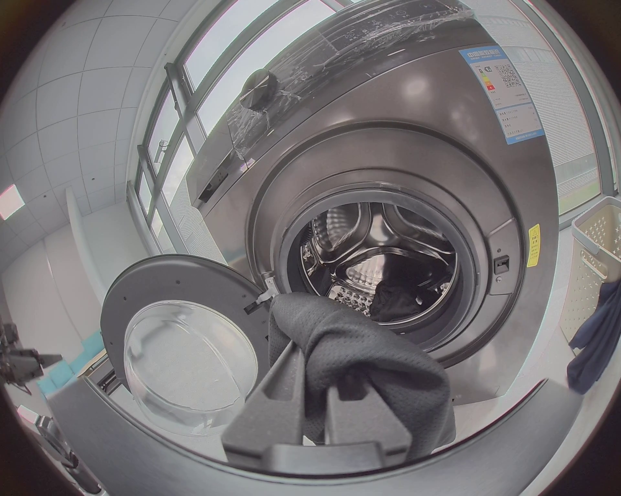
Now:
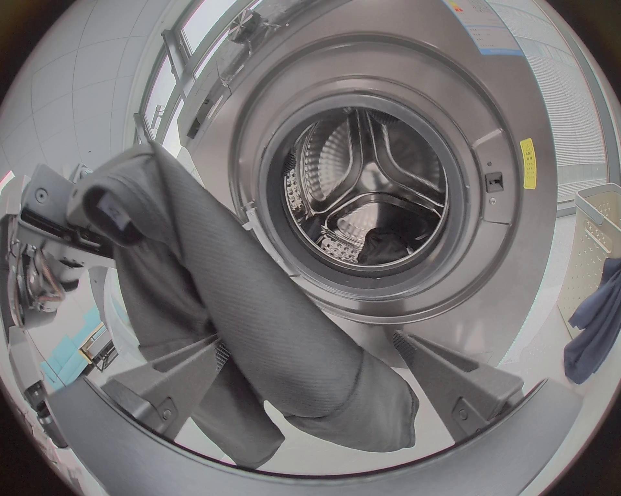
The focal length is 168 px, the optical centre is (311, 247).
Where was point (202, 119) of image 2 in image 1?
[216, 186]
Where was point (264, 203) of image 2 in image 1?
[284, 274]
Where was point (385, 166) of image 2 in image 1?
[392, 220]
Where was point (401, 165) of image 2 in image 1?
[407, 218]
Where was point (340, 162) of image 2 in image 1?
[349, 218]
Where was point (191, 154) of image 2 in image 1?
[203, 217]
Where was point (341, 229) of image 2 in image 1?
[350, 277]
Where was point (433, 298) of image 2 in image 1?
[444, 353]
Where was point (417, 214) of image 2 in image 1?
[423, 261]
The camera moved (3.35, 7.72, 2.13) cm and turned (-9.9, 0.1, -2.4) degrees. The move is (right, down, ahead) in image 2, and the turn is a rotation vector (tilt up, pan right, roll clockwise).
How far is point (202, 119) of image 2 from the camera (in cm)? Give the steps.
In image 1: (216, 186)
Lens distortion: too large to triangulate
Depth by eye ≈ 23.9 cm
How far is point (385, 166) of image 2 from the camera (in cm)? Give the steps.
In image 1: (392, 220)
Lens distortion: too large to triangulate
Depth by eye ≈ 39.8 cm
